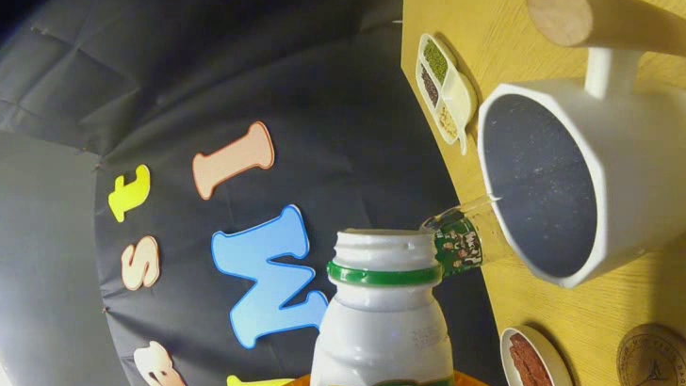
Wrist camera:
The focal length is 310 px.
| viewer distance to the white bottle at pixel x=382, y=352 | 8.4 cm |
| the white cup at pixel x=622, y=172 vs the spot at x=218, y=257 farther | the spot at x=218, y=257 |
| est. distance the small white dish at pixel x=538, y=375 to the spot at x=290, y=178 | 74.3 cm |
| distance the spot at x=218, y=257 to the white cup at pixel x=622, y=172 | 88.0 cm |
